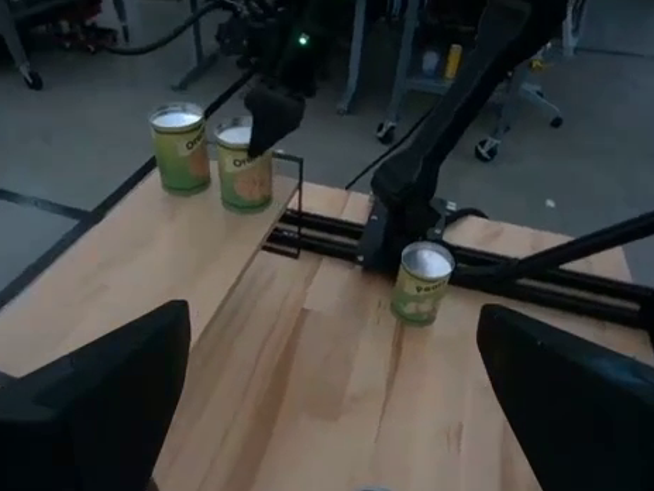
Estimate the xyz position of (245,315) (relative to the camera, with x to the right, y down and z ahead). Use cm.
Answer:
(-11.5, 9.8, 63.9)

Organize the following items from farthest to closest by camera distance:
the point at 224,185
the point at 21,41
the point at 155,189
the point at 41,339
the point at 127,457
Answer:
the point at 21,41 → the point at 155,189 → the point at 224,185 → the point at 41,339 → the point at 127,457

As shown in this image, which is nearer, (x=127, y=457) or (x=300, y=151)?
(x=127, y=457)

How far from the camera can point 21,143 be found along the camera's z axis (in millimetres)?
2587

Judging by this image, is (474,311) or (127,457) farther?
(474,311)

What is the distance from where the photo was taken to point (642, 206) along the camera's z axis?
2.375 m

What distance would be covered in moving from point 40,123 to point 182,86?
0.974 m

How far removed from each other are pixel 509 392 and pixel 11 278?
7.109ft

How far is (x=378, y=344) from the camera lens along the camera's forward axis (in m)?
0.613

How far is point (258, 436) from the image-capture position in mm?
507

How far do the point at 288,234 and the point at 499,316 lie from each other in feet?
2.170

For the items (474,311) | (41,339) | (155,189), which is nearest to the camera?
(41,339)

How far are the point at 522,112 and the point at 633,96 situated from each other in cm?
98.4

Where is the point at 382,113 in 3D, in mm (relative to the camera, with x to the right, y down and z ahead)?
(358, -860, 3009)

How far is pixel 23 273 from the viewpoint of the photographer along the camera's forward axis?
71.82 inches

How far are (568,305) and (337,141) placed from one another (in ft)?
7.111

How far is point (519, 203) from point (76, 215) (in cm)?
218.0

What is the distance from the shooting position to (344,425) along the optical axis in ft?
1.723

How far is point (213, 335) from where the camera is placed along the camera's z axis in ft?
1.994

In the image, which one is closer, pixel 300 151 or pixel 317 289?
pixel 317 289

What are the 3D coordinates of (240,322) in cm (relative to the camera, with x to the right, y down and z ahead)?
(-12.1, 10.7, 62.7)

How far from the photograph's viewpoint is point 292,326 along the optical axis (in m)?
0.629

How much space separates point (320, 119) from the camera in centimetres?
291.5
